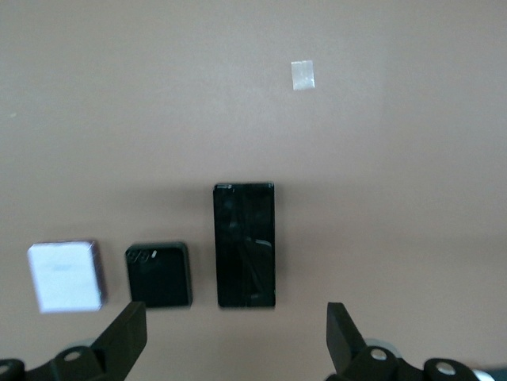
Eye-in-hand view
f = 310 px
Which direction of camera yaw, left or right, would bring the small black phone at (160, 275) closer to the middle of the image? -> Left.
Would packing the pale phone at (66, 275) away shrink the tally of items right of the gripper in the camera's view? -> No.
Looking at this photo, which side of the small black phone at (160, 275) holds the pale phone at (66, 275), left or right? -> Left.
